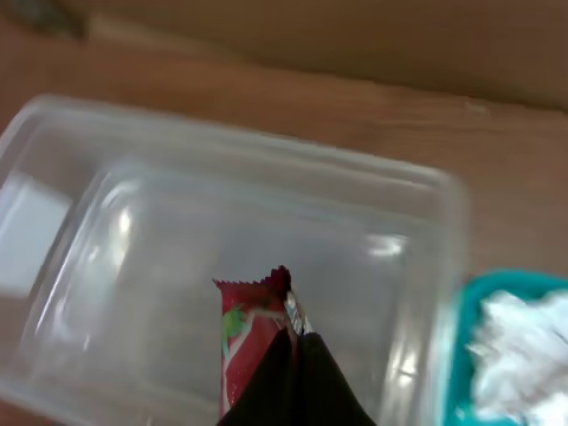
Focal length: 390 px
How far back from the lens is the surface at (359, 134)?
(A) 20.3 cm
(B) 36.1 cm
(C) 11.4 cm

B

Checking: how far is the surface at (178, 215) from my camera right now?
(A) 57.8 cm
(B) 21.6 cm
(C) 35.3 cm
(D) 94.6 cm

C

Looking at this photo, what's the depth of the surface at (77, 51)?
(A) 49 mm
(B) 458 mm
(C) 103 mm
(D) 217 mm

B

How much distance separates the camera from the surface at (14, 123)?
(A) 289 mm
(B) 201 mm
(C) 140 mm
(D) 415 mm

A

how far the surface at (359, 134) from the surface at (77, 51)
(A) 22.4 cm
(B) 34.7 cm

B

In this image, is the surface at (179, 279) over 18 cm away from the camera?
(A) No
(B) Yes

B

